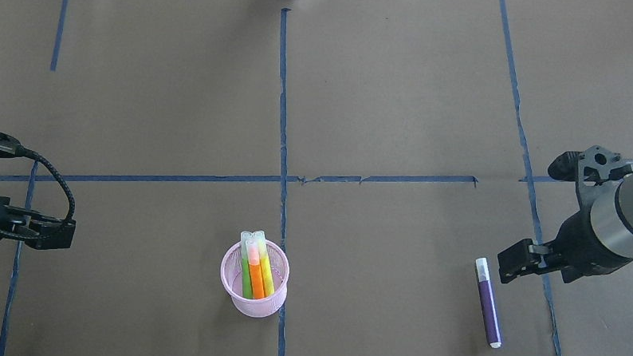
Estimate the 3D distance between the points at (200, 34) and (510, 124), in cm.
56.2
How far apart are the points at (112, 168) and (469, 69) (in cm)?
63.3
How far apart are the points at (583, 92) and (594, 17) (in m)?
0.170
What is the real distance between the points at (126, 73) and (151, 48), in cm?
6.6
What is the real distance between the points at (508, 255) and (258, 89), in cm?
50.9
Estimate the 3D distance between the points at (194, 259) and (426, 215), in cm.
36.8
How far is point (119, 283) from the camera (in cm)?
83.3
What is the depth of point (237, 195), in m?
0.887
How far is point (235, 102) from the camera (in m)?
0.945
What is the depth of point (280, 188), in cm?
89.1
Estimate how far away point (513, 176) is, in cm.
90.1
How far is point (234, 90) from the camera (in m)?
0.960
